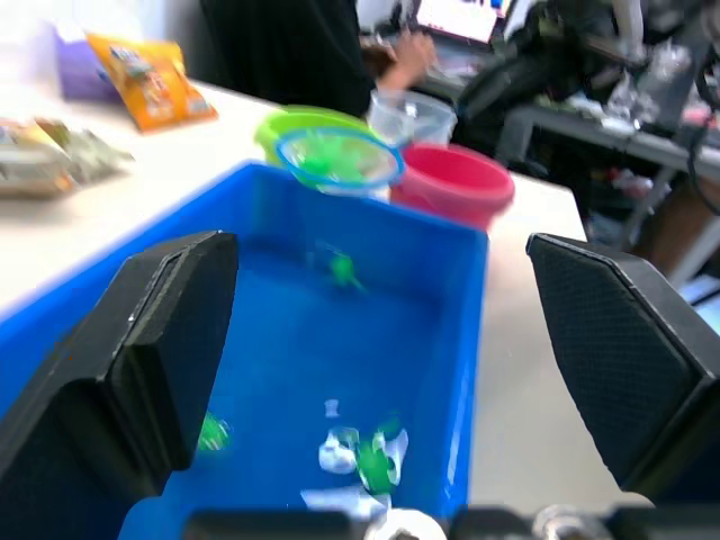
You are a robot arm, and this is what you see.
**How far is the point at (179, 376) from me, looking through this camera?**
Roughly 0.064m

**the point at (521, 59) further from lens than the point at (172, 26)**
No

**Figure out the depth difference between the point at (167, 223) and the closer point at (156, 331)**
Roughly 0.198m

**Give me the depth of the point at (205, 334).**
Roughly 0.075m

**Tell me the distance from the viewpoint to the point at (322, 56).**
Roughly 0.900m

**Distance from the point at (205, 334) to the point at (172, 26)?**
Roughly 0.960m

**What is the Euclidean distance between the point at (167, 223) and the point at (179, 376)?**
Roughly 0.215m

